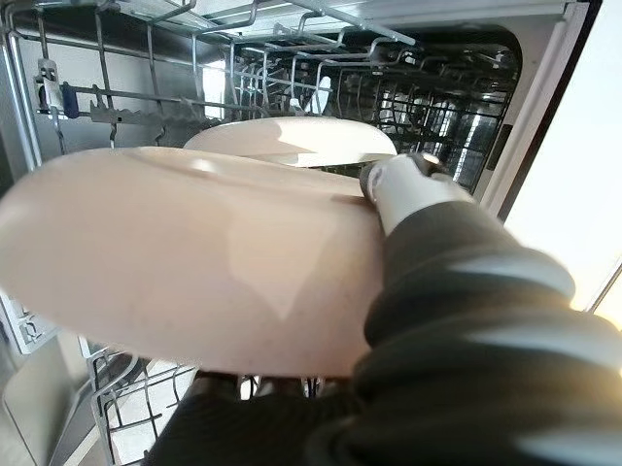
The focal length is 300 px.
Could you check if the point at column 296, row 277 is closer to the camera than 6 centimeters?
no

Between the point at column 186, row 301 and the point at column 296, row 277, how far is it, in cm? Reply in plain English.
From the point at column 296, row 277 to the point at column 186, row 301 it is 3.0 centimeters.

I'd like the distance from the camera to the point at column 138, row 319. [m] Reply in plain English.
Looking through the camera, the point at column 138, row 319 is about 0.077 meters away.

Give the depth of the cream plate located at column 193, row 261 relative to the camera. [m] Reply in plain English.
In this image, the depth of the cream plate located at column 193, row 261 is roughly 0.079 meters.

